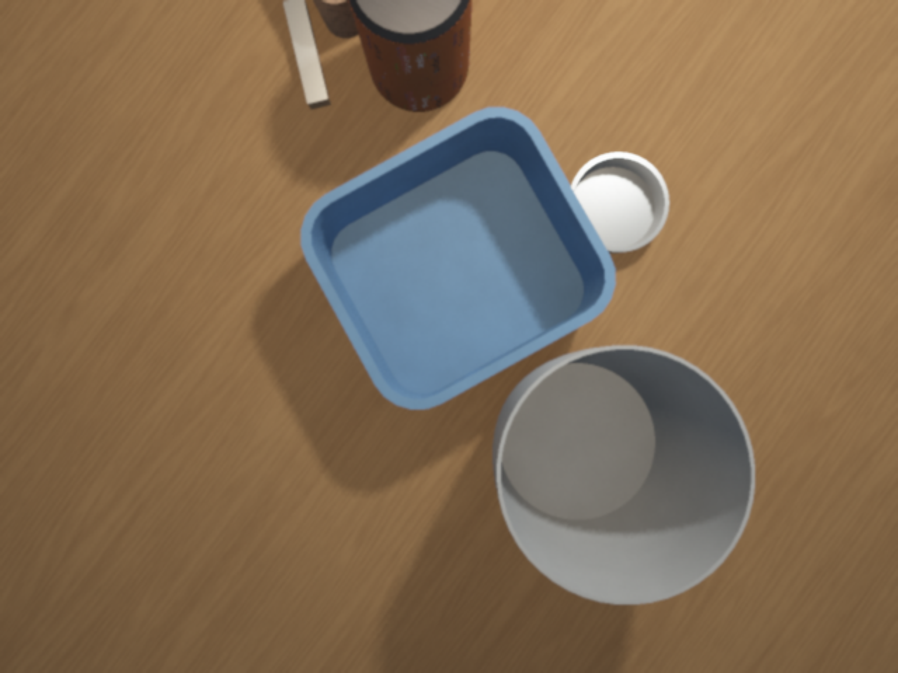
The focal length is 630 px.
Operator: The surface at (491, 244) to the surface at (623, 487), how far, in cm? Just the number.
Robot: 19.9
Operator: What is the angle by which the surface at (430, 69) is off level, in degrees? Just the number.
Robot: 90
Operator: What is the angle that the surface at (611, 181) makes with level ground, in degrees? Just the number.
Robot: 0
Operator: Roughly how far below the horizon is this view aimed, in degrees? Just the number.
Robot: 88
